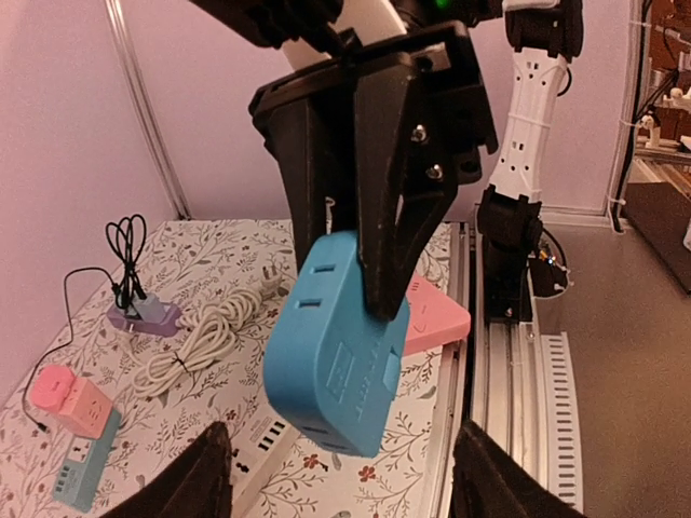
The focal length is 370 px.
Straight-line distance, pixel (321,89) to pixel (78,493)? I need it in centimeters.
Straight line: 49.9 centimeters.
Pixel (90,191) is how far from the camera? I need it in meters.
About 0.653 meters from the camera.
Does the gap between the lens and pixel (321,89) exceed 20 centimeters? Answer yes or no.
No
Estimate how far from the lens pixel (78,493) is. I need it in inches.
Its depth is about 11.8 inches.
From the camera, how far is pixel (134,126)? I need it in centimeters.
Somewhere near 75.4 centimeters.
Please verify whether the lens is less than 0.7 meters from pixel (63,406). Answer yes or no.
Yes
